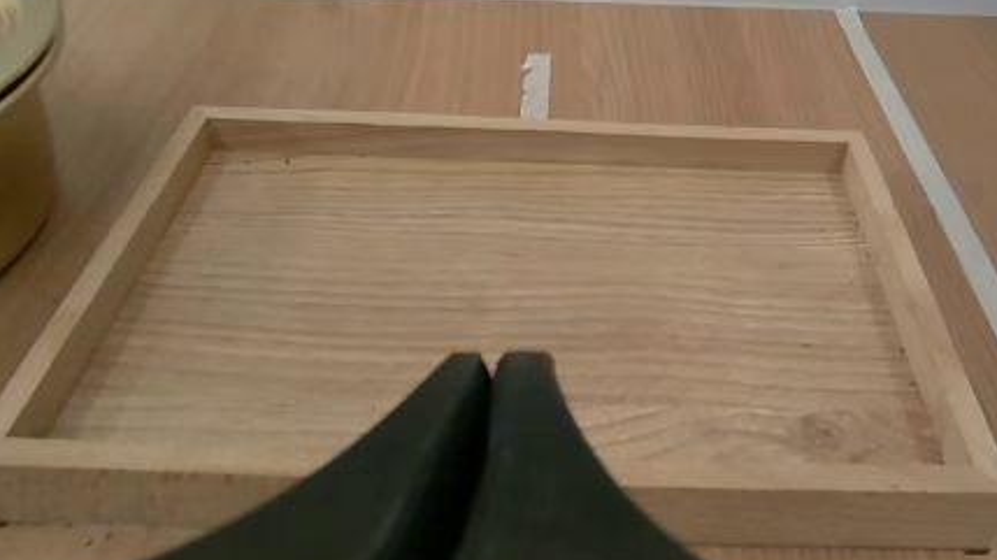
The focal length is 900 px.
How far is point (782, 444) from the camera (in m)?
0.250
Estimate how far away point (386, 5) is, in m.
0.469
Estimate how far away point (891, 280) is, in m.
0.295
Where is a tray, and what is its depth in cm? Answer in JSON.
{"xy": [503, 254], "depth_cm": 30.7}
